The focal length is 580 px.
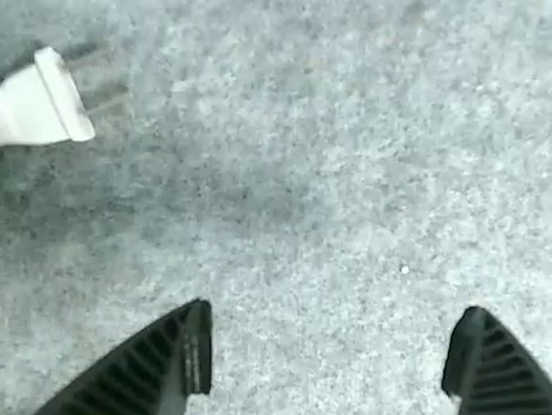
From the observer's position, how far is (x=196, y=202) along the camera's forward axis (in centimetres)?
16.2

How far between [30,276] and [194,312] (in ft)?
0.222

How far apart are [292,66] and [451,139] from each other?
49 millimetres

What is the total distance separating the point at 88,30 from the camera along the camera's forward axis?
15.3 cm

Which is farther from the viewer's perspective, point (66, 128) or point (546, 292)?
point (546, 292)

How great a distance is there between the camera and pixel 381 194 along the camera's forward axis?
0.544 ft

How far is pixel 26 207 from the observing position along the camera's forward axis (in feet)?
0.518

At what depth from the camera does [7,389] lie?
16.5cm

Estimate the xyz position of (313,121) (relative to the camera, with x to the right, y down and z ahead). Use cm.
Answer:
(1.0, -2.4, 16.1)

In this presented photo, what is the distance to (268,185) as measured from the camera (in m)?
0.163

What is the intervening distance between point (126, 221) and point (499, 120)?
0.107 metres

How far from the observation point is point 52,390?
0.546 feet

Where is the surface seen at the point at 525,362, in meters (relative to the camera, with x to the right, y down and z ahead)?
(0.043, 0.026, 0.102)

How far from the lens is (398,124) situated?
163 millimetres

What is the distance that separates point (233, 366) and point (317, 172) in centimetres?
6.1

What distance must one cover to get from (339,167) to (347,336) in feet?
0.161

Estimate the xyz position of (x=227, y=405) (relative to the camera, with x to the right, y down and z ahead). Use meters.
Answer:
(-0.014, 0.058, 0.171)

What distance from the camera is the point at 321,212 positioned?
165 mm

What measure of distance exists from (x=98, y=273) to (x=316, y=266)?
0.061 m

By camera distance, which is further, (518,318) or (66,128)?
(518,318)
